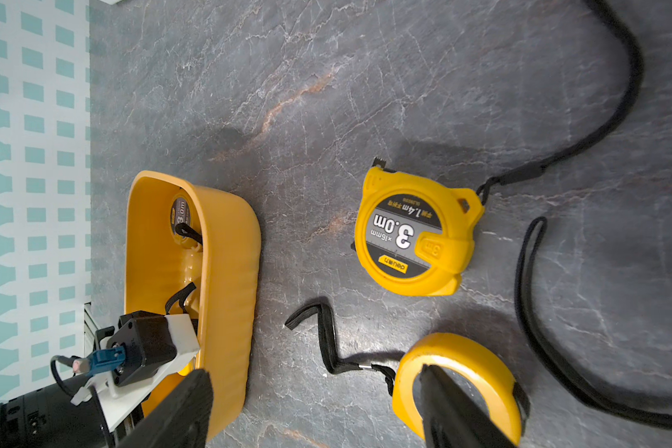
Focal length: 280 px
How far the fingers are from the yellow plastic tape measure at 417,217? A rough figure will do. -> The gap is 9 centimeters.
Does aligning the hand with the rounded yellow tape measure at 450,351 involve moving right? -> yes
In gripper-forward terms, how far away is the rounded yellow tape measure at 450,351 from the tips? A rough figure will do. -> 4 centimeters more.
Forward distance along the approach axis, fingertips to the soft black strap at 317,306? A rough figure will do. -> 11 centimeters.
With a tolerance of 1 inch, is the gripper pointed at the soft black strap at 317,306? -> no
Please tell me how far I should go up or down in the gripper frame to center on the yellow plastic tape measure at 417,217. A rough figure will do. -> Go 3 centimeters up.
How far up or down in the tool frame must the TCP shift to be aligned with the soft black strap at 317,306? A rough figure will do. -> Move the gripper 6 centimeters down.
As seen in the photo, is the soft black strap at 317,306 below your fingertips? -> No.
